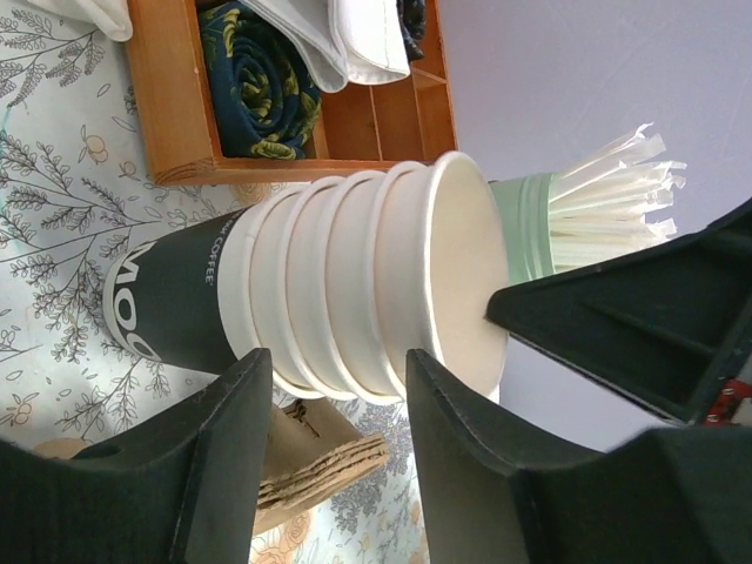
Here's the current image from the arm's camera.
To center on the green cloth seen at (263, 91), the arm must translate left.
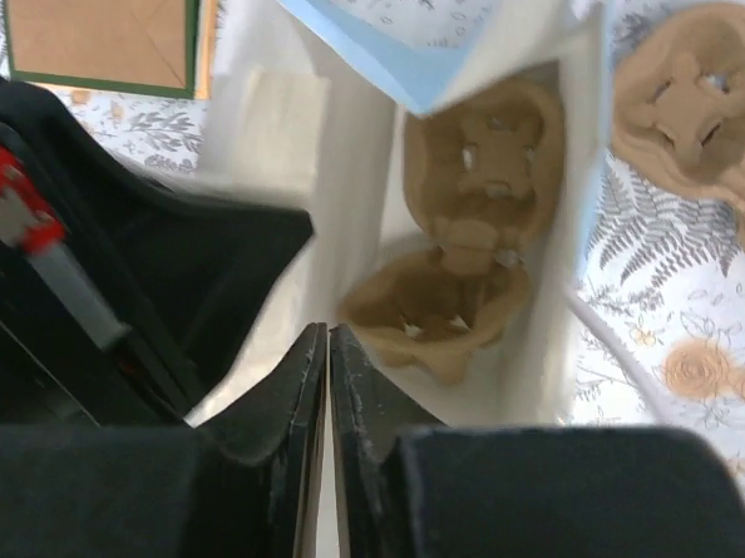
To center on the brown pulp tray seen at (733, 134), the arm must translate right.
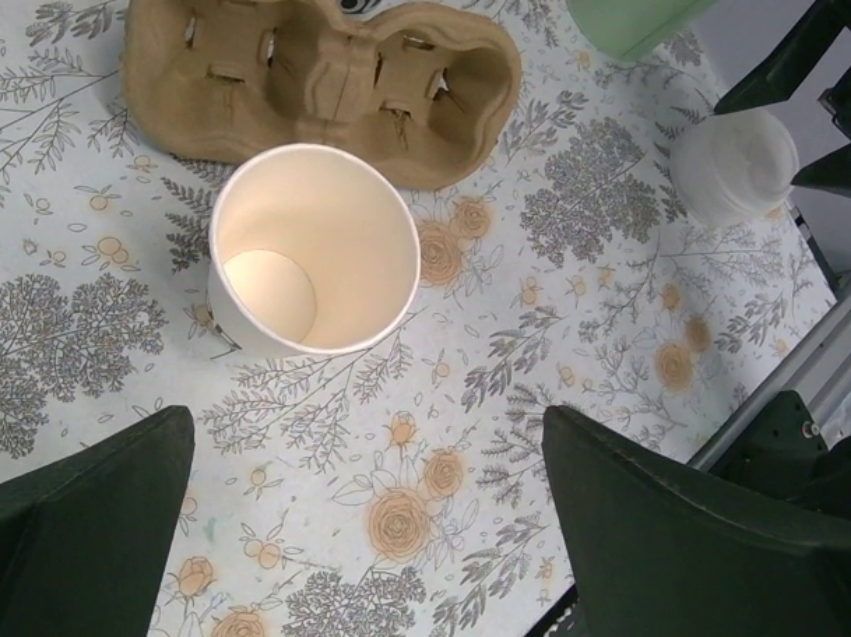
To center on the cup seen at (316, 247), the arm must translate left.
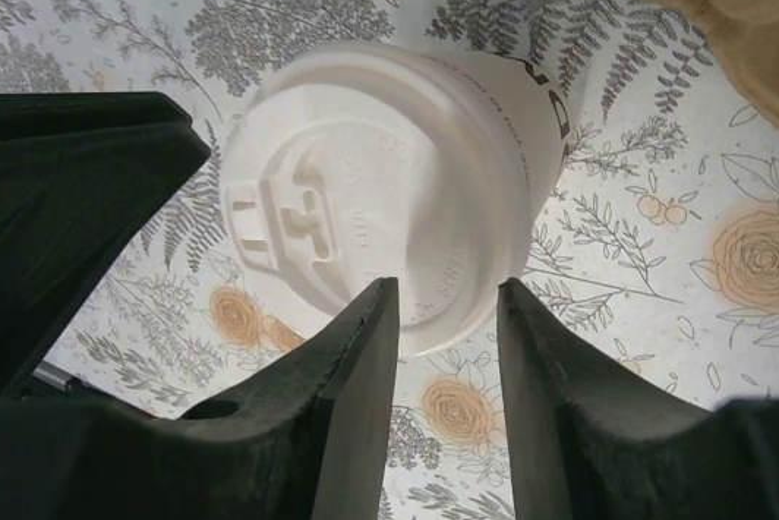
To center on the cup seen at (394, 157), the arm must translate left.
